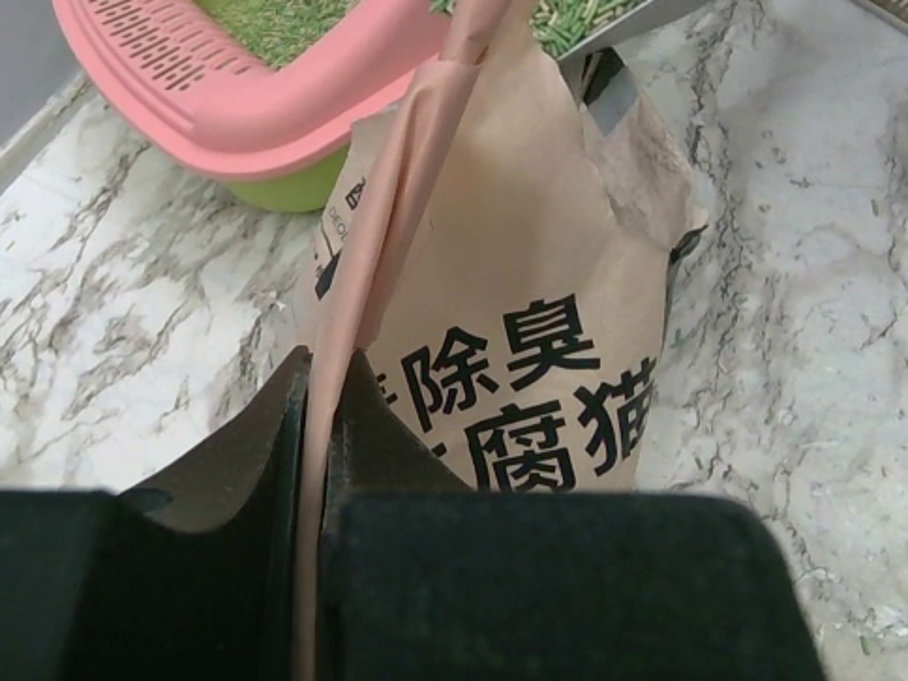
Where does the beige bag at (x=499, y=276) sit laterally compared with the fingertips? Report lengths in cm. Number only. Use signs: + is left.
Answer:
-4.0
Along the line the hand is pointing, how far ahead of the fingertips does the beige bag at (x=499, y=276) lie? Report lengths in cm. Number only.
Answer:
2.8
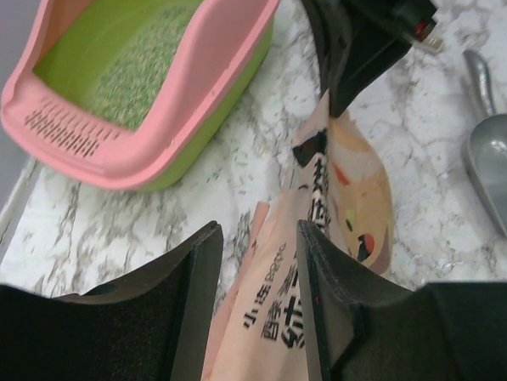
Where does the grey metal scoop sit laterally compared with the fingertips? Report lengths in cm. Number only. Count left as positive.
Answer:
-26.9
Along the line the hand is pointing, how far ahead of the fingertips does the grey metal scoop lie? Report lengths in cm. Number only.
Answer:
19.2
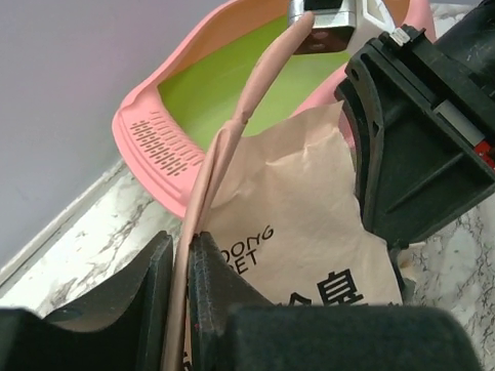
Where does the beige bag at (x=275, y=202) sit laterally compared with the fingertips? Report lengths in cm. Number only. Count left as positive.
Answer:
-3.9
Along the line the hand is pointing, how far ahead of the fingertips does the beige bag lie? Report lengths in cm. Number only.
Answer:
2.5
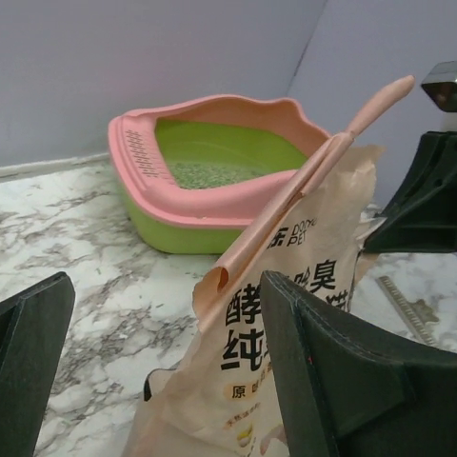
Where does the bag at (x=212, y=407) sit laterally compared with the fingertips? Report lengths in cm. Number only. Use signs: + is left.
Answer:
-2.4
